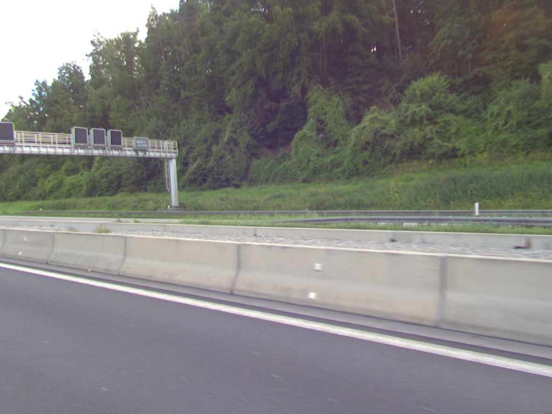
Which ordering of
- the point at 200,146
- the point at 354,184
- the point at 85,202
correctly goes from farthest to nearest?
the point at 85,202 → the point at 200,146 → the point at 354,184

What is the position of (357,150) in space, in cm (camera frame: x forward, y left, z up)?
(4915, -849, 576)

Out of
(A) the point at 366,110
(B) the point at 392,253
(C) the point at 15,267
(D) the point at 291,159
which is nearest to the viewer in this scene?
(B) the point at 392,253

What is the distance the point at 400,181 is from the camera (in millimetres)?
44921

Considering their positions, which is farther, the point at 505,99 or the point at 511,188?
the point at 505,99

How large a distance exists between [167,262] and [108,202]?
6637 cm

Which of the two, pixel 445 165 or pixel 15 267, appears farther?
pixel 445 165

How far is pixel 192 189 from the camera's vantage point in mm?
68523

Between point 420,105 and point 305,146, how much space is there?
14105mm

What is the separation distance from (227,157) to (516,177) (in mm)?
36540

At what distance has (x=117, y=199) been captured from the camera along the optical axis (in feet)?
235

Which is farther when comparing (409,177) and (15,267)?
(409,177)

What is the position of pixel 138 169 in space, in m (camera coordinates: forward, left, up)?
(75.82, 22.61, 6.07)

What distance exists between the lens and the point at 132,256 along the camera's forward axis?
32.7 feet

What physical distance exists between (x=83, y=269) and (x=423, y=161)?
133 ft

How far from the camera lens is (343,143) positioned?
5656 cm

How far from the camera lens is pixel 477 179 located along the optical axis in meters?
37.2

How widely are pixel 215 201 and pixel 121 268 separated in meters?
43.2

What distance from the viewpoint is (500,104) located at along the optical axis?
42.7 meters

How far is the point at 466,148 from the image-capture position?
144 feet

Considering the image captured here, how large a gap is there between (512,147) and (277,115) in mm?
39946

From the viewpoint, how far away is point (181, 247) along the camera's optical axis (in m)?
8.96

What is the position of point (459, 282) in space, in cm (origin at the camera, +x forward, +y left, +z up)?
(564, -218, -87)
